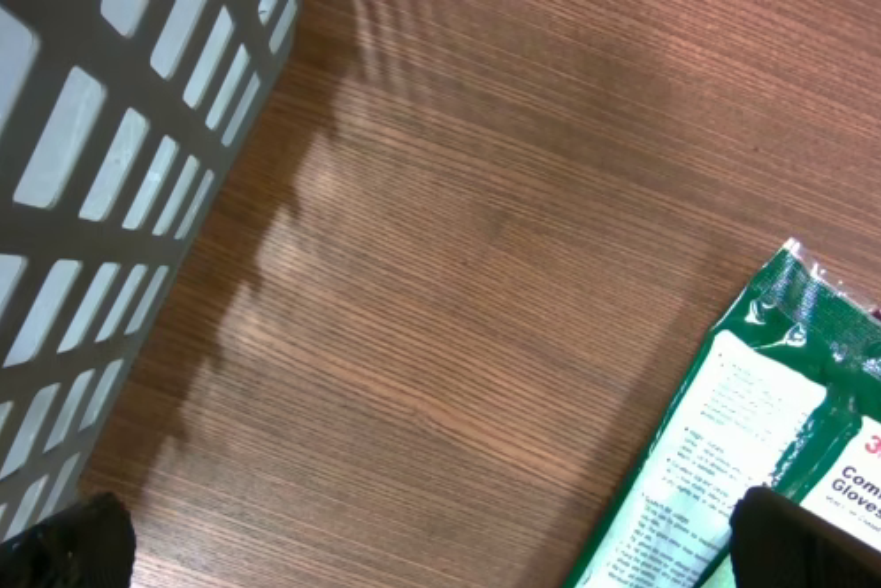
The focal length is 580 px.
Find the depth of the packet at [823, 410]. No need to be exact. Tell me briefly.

Approximately 245 mm.

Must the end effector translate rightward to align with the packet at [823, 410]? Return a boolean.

True

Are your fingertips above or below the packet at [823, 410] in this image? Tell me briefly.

The fingertips appear below the packet at [823, 410] in the image.

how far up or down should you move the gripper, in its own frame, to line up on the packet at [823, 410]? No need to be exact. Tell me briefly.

You'd move 70 mm down.

